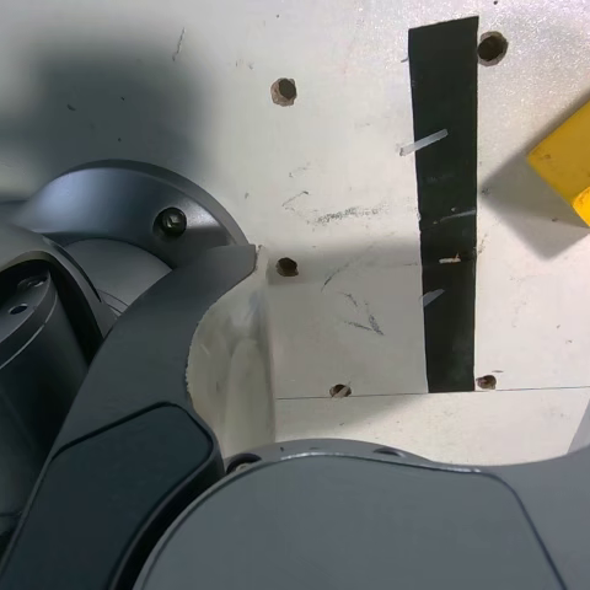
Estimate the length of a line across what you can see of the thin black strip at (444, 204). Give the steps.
Real size ≈ 2.0 cm
Opposite edges: (418, 204), (476, 204)
Size in the image = 476 − 418 = 58 px
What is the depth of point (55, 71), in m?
0.169
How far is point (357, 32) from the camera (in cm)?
14.9
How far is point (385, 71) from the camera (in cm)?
15.3
